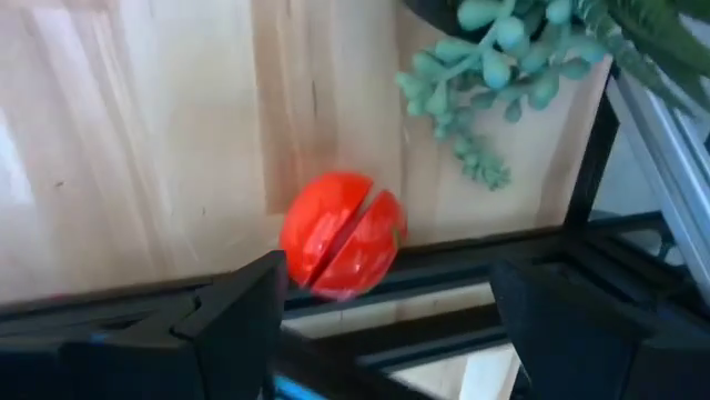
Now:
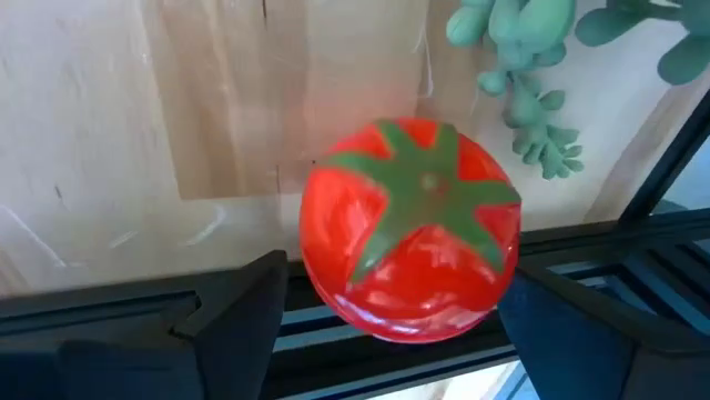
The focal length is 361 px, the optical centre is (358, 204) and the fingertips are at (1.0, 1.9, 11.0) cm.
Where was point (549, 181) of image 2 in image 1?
[496, 193]
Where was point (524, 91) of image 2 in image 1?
[458, 136]
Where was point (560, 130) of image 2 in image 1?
[490, 158]
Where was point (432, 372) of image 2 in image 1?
[448, 348]
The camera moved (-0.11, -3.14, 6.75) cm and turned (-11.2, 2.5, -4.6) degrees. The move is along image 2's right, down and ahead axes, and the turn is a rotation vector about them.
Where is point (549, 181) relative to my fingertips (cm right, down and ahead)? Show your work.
Same point in image 1: (496, 193)
Lens distortion: small
With the camera's turn undone = (496, 193) rotated by (11.2, -2.5, 4.6) degrees = (484, 133)
Disparity in x = 484 - 549 = -65 px
Pixels from centre = 484 - 358 = 126 px
Depth = (focal length * move right - pixels from centre * move ahead) / disparity = (361 * (-0.11) - 126 * 6.75) / (-65) = (-39.71 - 850.5) / (-65) = -890.21 / (-65) = 13.7 cm
Right of the camera = (x - centre x) * depth / focal length = (549 - 358) * 13.7 / 361 = 7.2 cm
Down from the camera = (y - centre y) * depth / focal length = (181 - 204) * 13.7 / 361 = -0.9 cm
From the fingertips = (right, down, depth) - fingertips = (7.2, -0.9, 13.7) - (1.0, 1.9, 11.0) = (6.2, -2.8, 2.7) cm
Between the fingers? no
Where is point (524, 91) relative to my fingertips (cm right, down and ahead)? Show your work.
Same point in image 1: (458, 136)
Lens distortion: small
With the camera's turn undone = (458, 136) rotated by (11.2, -2.5, 4.6) degrees = (455, 69)
Disparity in x = 455 - 524 = -69 px
Pixels from centre = 455 - 358 = 97 px
Depth = (focal length * move right - pixels from centre * move ahead) / disparity = (361 * (-0.11) - 97 * 6.75) / (-69) = (-39.71 - 654.75) / (-69) = -694.46 / (-69) = 10.1 cm
Right of the camera = (x - centre x) * depth / focal length = (524 - 358) * 10.1 / 361 = 4.6 cm
Down from the camera = (y - centre y) * depth / focal length = (91 - 204) * 10.1 / 361 = -3.2 cm
From the fingertips = (right, down, depth) - fingertips = (4.6, -3.2, 10.1) - (1.0, 1.9, 11.0) = (3.6, -5.1, -0.9) cm
Between the fingers? no
